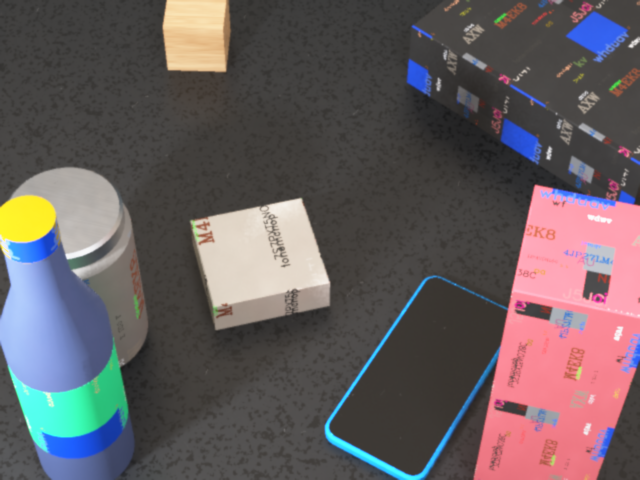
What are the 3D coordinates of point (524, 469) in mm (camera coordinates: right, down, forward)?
(122, 137, 798)

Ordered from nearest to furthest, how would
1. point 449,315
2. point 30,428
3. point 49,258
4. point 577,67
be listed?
point 49,258 < point 30,428 < point 449,315 < point 577,67

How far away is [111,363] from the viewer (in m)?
0.755

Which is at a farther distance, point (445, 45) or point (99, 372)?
point (445, 45)

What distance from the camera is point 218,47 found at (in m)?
1.029

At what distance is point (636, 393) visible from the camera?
87.2 cm

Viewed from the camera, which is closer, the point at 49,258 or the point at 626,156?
the point at 49,258

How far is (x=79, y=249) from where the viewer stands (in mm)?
777

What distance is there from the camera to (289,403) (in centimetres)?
86.6

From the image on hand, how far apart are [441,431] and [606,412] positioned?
0.472ft

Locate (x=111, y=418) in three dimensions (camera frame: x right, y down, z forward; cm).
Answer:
(-12.2, 10.5, 78.4)

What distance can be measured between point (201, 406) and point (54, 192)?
170mm

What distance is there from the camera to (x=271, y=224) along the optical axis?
920 millimetres

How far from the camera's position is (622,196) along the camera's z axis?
947 mm

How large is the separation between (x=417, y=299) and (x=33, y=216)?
12.76 inches

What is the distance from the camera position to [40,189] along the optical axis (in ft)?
2.641

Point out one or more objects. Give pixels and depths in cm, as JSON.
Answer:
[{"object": "phone", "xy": [420, 380], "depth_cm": 86.8}, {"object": "cube", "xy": [197, 34], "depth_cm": 101.9}]

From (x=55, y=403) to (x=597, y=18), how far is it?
507 millimetres
